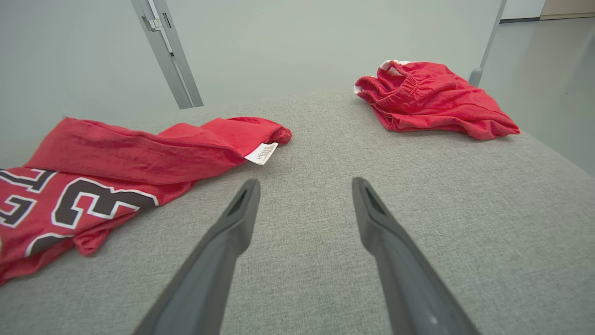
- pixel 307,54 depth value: 0.68 meters
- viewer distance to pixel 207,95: 0.71 meters
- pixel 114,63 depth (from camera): 0.62 meters
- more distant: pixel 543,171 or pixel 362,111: pixel 362,111
